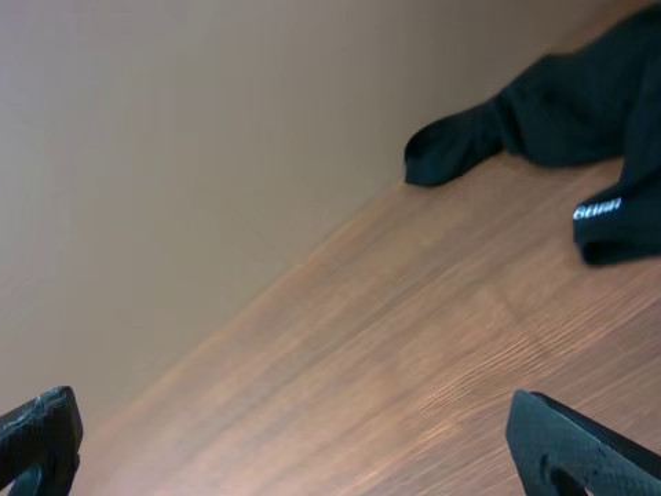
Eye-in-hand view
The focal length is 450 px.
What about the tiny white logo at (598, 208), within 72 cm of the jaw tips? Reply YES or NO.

YES.

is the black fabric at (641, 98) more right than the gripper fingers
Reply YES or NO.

YES.

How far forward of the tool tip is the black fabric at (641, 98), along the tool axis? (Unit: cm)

26.8 cm along the approach axis.

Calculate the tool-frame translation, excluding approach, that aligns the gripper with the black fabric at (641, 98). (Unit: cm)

The sideways and vertical offset from the gripper's axis to the black fabric at (641, 98) is 24.4 cm to the right and 3.6 cm up.

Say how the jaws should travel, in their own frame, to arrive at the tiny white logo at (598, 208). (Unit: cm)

Move 19.9 cm to the right, 3.1 cm down and 21.5 cm forward.

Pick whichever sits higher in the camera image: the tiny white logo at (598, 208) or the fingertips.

In the camera image, the tiny white logo at (598, 208) appears higher than the fingertips.

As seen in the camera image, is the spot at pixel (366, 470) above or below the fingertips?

In the camera image, the spot at pixel (366, 470) is below the fingertips.

